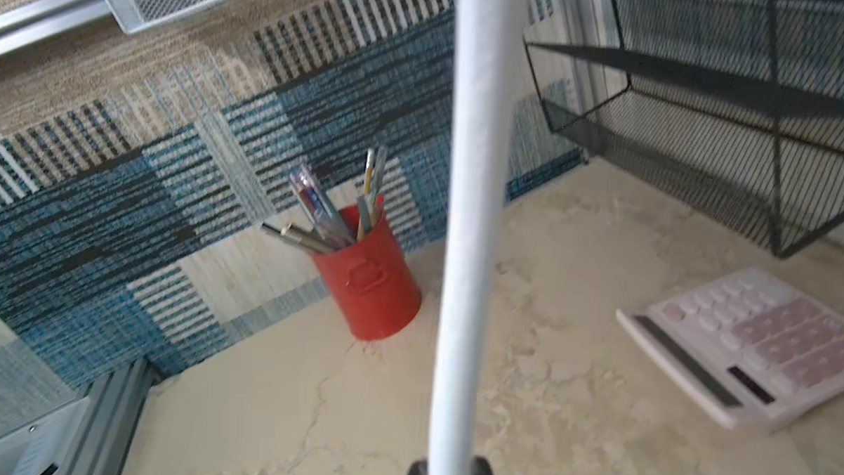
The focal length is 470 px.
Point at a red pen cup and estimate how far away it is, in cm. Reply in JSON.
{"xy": [367, 275], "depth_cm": 49.3}
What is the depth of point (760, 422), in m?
0.297
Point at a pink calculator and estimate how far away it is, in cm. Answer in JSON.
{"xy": [746, 342], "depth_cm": 35.0}
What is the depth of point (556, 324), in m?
0.460
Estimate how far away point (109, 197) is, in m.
0.583
